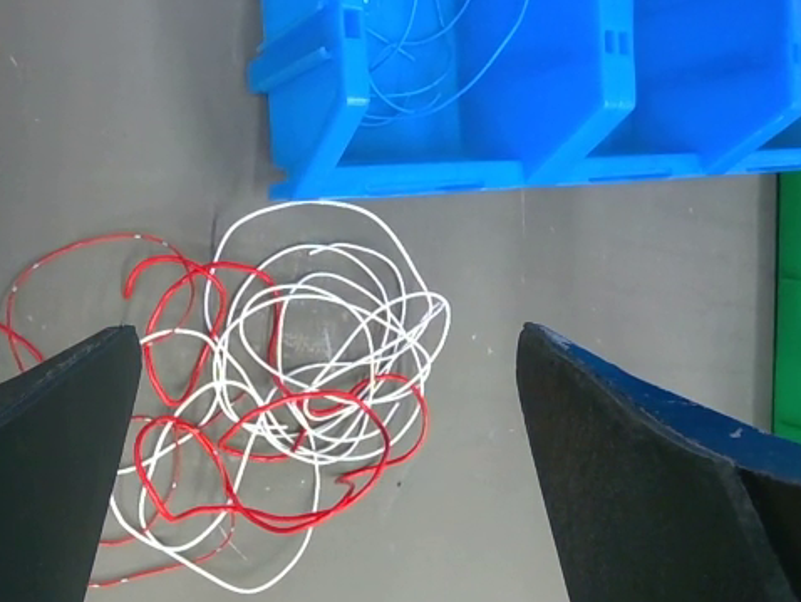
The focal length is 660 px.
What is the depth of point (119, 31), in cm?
32.3
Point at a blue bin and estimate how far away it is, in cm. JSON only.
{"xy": [423, 66], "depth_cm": 39.8}
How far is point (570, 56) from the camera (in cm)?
33.1
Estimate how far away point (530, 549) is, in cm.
45.2
